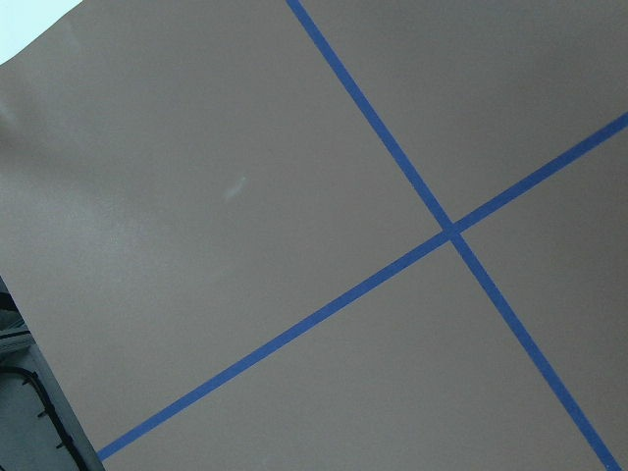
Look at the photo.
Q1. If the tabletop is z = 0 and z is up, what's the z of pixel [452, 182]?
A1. It's 0.0 centimeters up.

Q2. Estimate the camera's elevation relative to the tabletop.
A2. It's 41.1 centimeters up.

